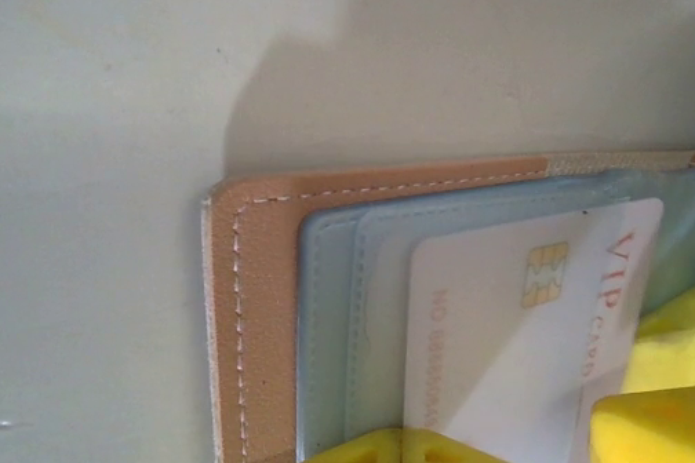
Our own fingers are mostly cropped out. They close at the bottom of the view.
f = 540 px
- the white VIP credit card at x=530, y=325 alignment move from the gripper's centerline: 2.4 centimeters to the right and 1.7 centimeters up.
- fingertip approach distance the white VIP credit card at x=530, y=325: 1.5 centimeters.
